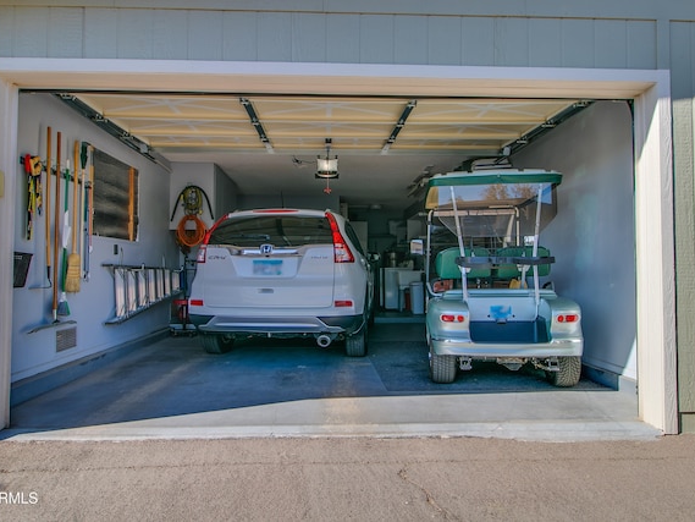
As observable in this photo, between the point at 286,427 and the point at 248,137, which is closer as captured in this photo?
the point at 286,427

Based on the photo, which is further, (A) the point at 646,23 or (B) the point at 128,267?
(B) the point at 128,267

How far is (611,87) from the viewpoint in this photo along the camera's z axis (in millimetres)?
3583

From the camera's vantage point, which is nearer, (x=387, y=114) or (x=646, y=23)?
(x=646, y=23)

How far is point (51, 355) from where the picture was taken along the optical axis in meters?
4.51

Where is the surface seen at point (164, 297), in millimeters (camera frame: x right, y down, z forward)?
(-2757, 551, 7157)

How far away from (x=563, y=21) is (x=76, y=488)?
14.3 feet

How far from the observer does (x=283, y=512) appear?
2.36 meters

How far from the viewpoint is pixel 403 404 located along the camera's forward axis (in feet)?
13.0

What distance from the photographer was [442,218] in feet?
18.2

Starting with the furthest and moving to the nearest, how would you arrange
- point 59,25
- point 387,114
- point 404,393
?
1. point 387,114
2. point 404,393
3. point 59,25

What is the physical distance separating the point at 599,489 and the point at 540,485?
1.01ft

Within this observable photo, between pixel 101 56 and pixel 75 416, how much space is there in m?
2.66

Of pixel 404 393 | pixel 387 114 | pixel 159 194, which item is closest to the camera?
pixel 404 393

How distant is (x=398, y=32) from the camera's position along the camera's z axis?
11.3ft

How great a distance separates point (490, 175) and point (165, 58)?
10.1ft

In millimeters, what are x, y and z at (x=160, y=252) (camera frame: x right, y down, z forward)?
(-2962, -136, 7537)

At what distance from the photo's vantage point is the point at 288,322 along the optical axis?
5.05 m

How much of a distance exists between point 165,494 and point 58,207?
3.35m

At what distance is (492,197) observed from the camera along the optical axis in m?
5.27

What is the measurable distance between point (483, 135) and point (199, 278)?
3.92 m

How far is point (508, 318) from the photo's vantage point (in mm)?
4632

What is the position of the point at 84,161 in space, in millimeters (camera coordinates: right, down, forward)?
(-2840, -1070, 5132)
